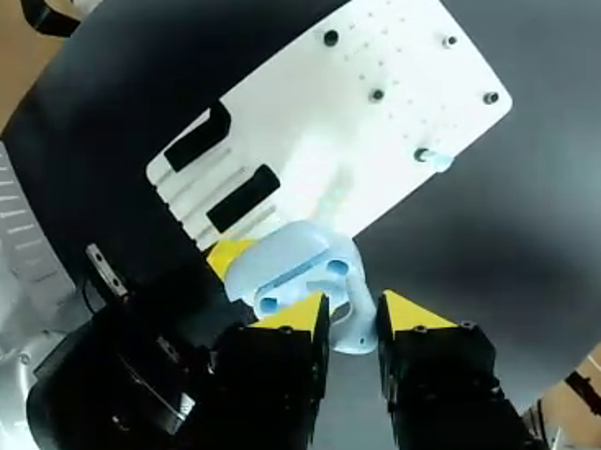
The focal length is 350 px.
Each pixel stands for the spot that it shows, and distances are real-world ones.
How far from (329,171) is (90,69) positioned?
0.884 ft

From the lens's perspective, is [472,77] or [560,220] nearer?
[472,77]

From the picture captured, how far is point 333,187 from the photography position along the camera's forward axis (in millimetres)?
278

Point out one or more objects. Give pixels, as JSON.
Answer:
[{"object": "case", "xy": [290, 267]}]

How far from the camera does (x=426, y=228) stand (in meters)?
0.284

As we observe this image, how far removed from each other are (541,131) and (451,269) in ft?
0.511

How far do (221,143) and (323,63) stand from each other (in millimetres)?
106

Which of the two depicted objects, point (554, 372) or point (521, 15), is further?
point (554, 372)

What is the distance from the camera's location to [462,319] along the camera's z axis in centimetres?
30.0

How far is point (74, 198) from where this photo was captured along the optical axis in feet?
1.032

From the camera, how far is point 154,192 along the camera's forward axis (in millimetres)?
302

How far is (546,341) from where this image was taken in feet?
0.987

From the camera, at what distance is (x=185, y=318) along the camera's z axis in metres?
0.325

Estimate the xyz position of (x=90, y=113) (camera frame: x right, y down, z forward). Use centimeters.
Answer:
(-21.9, -10.0, 29.4)

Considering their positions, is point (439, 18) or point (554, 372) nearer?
point (439, 18)

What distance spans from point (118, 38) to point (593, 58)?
49.2 cm

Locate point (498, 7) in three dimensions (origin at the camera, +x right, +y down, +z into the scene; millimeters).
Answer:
(177, -199, 234)

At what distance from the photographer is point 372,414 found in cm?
33.3
